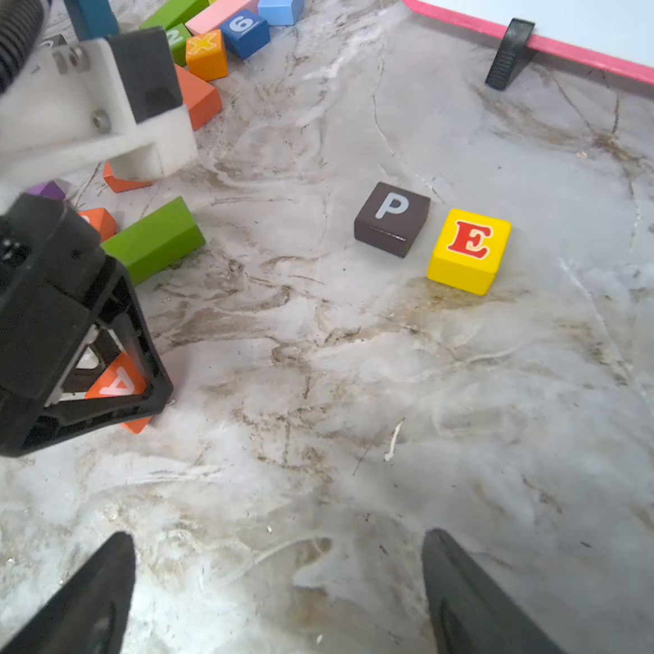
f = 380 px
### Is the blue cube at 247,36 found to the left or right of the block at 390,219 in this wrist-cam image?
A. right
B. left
B

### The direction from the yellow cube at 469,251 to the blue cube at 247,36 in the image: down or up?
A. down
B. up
B

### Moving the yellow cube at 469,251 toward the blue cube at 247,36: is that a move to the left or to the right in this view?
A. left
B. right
A

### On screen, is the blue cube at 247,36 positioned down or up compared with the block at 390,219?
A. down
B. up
B

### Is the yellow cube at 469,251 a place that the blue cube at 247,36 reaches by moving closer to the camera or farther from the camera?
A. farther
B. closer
B

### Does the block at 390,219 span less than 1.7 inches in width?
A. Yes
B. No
A

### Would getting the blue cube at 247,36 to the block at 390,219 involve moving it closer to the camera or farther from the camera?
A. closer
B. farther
A

